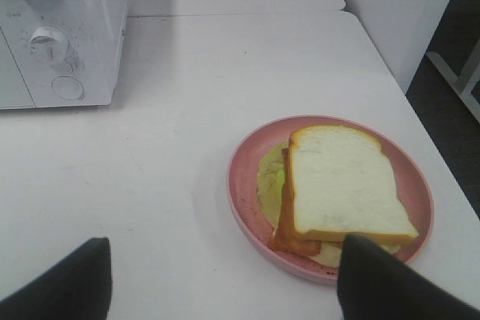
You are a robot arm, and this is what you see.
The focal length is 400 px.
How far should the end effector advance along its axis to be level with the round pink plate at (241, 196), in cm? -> 28.3 cm
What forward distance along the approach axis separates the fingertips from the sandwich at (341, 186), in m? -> 0.246 m
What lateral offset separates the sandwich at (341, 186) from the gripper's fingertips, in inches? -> right 4.6 in
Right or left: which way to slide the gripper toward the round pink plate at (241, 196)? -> right
